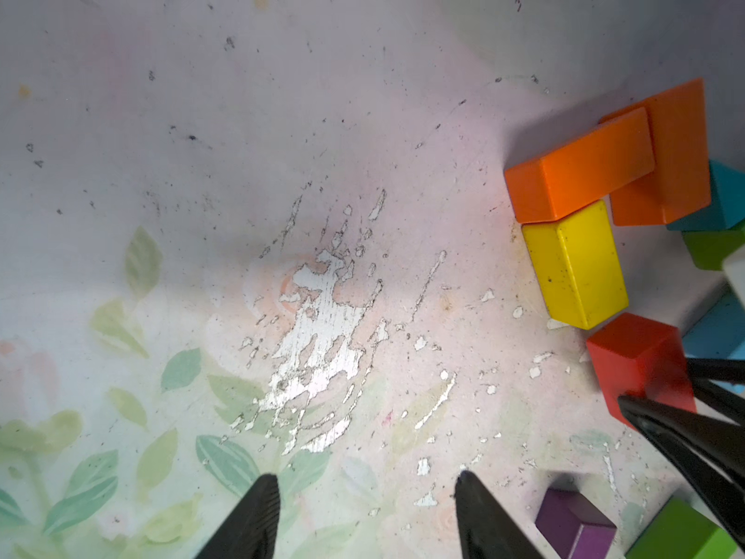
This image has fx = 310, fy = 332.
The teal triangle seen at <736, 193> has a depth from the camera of 167 mm.
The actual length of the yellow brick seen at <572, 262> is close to 58 mm.
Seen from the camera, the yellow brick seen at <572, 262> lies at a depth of 160 mm.
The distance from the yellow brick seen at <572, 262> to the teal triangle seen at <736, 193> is 99 mm.
